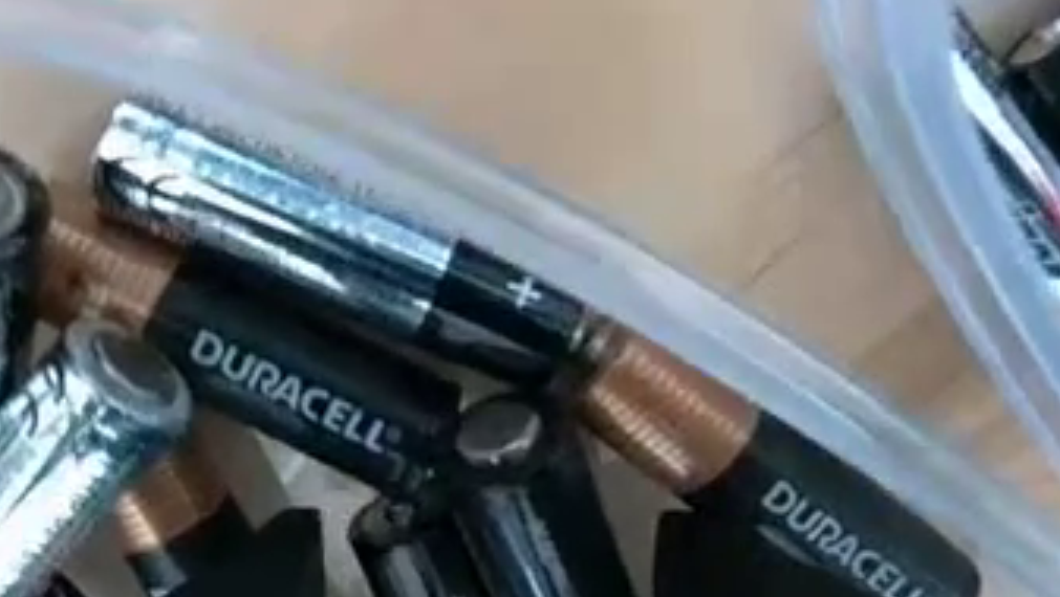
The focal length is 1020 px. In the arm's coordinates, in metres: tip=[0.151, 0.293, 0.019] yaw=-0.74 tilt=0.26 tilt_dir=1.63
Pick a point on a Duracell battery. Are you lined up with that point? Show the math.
Duracell battery: pixel (684, 425)
Where the gripper would land: (501, 565)
Offset right in the picture ≈ 0.018 m
Offset up in the picture ≈ 0.017 m
Picture right, in the arm's axes = (cos(yaw), sin(yaw)) = (cos(-0.74), sin(-0.74)) = (0.738, -0.674)
Picture up, in the arm's axes = (-sin(yaw), cos(yaw)) = (0.674, 0.738)
Move = offset right · picture right + offset up · picture up = 0.018 · (0.738, -0.674) + 0.017 · (0.674, 0.738) = (0.025, 0.000) m
Goal = tip + move = (0.151, 0.293) + (0.025, 0.000) = (0.176, 0.293) m
Length of the move = √(0.025² + 0.000²) = 0.025 m
Lined up (within 0.02 m)? 0.025 ≥ 0.02, so no
